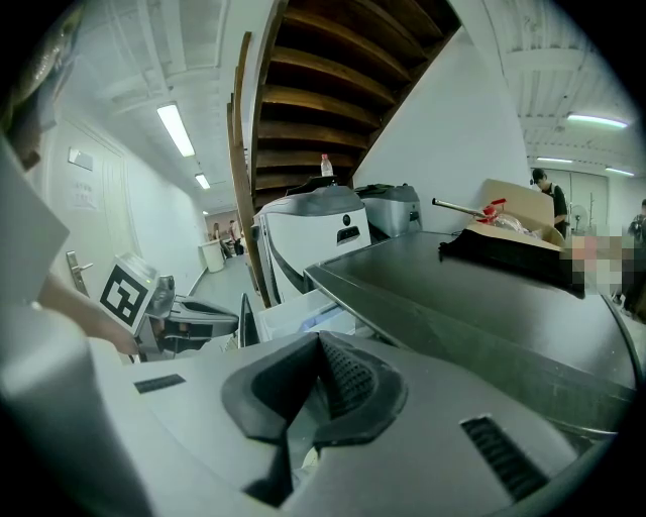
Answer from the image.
depth to pixel (343, 387): 8cm
pixel (422, 296) observed depth: 19cm
pixel (298, 195) range from camera: 64cm
pixel (199, 268) depth: 312cm
